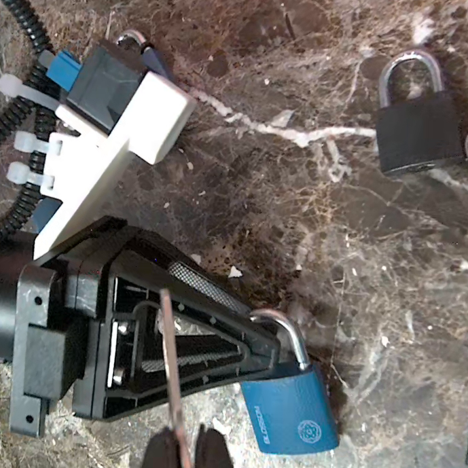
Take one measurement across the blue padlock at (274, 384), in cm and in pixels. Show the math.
Physical size ≈ 3.5 cm
Opposite edges: (243, 394), (319, 372)
Apparent size = √((319 − 243)² + (394 − 372)²) = 79 px
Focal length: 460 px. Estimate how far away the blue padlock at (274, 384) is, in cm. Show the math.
Distance = focal length × physical size / apparent size = 460 × 3.5 / 79 = 20.4 cm
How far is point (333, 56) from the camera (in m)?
0.235
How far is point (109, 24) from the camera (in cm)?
36.1
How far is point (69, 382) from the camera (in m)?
0.179
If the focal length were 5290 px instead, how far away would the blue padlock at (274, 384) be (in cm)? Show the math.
Distance = focal length × physical size / apparent size = 5290 × 3.5 / 79 = 234.4 cm
